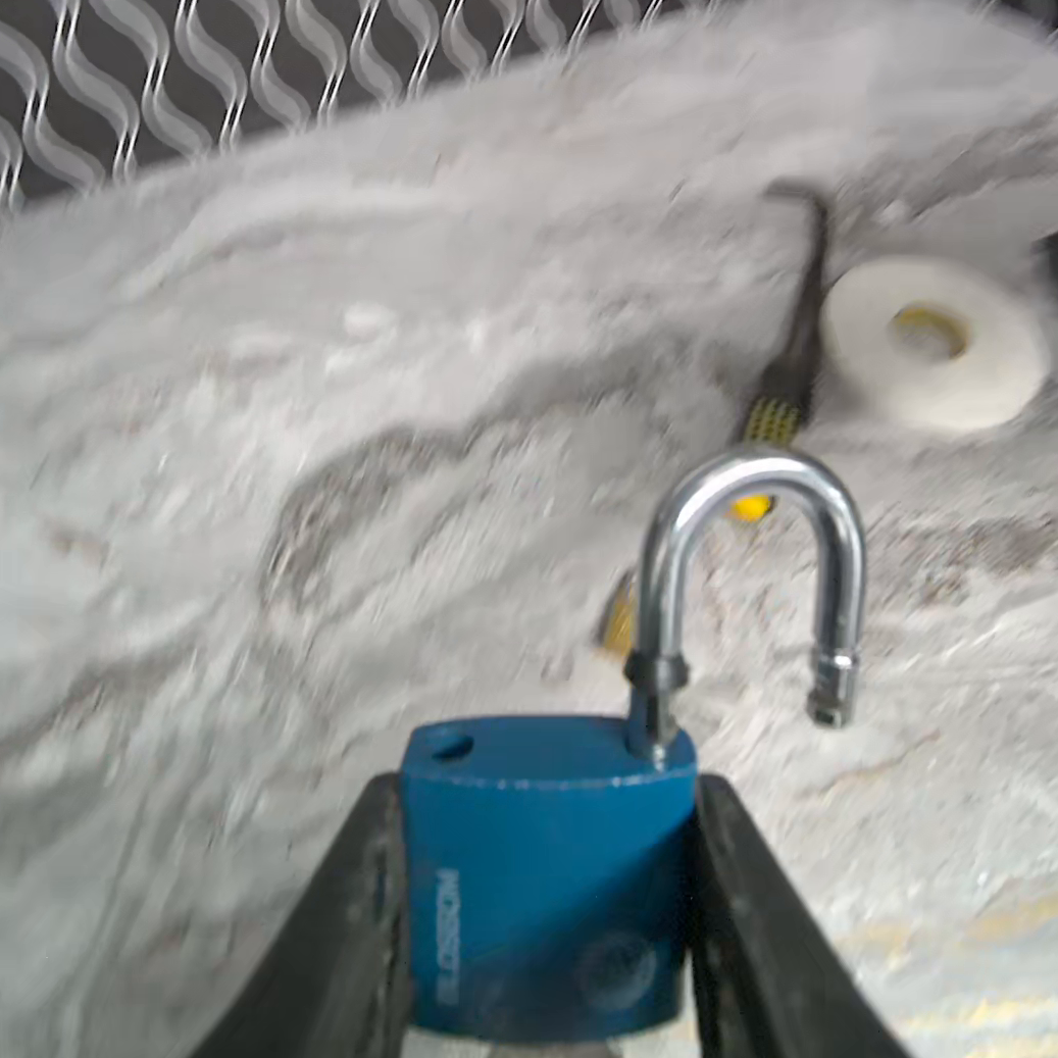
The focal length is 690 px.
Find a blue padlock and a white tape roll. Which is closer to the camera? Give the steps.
Blue padlock: pixel (542, 818), depth ≈ 8.1 cm
White tape roll: pixel (936, 346), depth ≈ 39.0 cm
Depths: 8.1 < 39.0
Closer: blue padlock
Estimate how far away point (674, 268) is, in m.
0.442
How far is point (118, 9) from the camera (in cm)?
48.0
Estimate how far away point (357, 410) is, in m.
0.378
